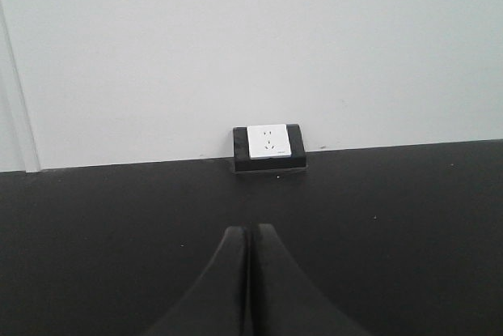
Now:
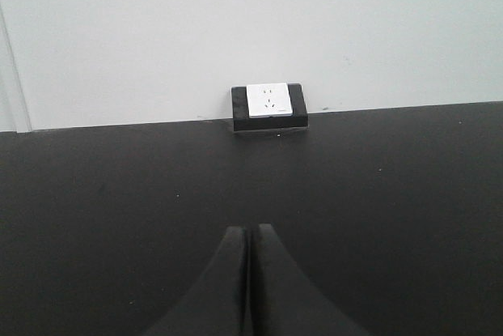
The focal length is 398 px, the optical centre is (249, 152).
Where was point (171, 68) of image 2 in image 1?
[175, 110]
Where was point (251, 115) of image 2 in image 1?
[251, 156]
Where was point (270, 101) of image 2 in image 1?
[270, 143]
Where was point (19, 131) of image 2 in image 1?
[28, 171]
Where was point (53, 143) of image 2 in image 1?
[62, 184]
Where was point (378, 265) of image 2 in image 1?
[372, 320]
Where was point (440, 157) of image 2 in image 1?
[432, 202]
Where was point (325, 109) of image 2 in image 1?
[323, 148]
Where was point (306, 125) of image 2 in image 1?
[304, 165]
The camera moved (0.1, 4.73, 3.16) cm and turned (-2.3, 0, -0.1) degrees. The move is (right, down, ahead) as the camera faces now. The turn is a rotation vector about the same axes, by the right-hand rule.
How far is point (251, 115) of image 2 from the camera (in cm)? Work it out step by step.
Same point in image 1: (251, 156)
Lens distortion: small
Corrected for the turn = (251, 156) rotated by (2.3, 0, 0.1) degrees = (251, 140)
Disparity in y = 140 - 115 = 25 px
Pixels from centre = 140 - 152 = -12 px
Depth = (focal length * move down - pixels from centre * move ahead) / disparity = (398 * 4.73 - (-12) * 3.16) / 25 = (1882.54 - (-37.92)) / 25 = 1920.46 / 25 = 76.8 cm
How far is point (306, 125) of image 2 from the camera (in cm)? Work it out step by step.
Same point in image 1: (304, 165)
Lens distortion: small
Corrected for the turn = (304, 165) rotated by (2.3, 0, 0.1) degrees = (304, 149)
Disparity in y = 149 - 125 = 24 px
Pixels from centre = 149 - 152 = -3 px
Depth = (focal length * move down - pixels from centre * move ahead) / disparity = (398 * 4.73 - (-3) * 3.16) / 24 = (1882.54 - (-9.48)) / 24 = 1892.02 / 24 = 78.8 cm
